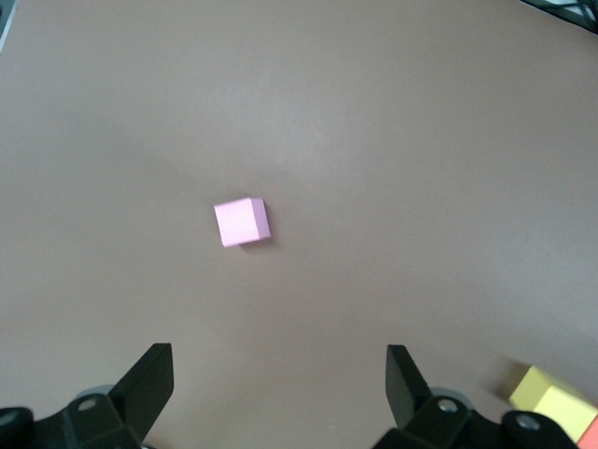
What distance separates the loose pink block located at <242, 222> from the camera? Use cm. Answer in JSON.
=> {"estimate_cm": 54.3}
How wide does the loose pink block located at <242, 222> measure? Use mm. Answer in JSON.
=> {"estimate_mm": 75}
